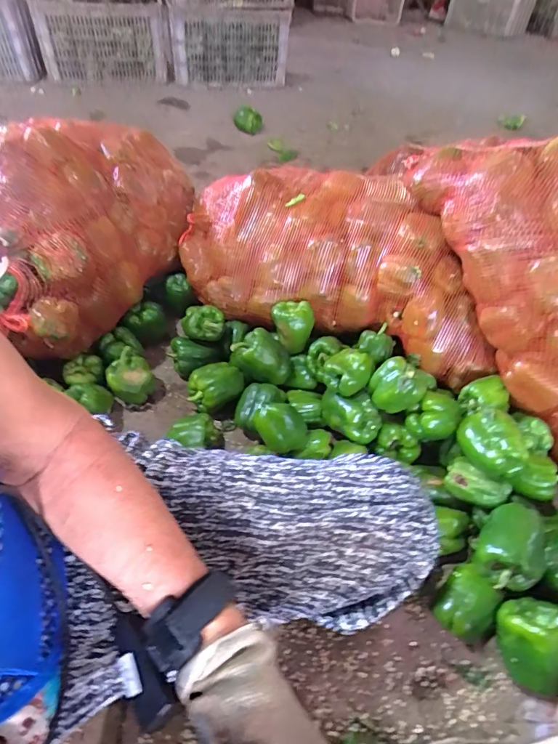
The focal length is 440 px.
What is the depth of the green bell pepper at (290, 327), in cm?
89.3
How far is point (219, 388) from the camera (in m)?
0.850
